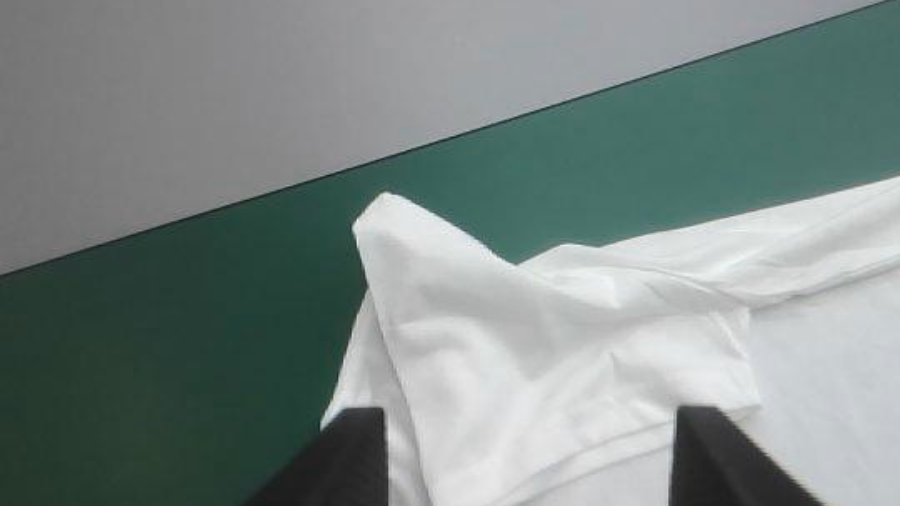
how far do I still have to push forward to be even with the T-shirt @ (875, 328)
Something like 12.3 in.
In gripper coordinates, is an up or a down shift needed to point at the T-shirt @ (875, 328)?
Move down.
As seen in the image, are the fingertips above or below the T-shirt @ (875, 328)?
The fingertips appear below the T-shirt @ (875, 328) in the image.
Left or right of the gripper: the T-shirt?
For the T-shirt, it's right.
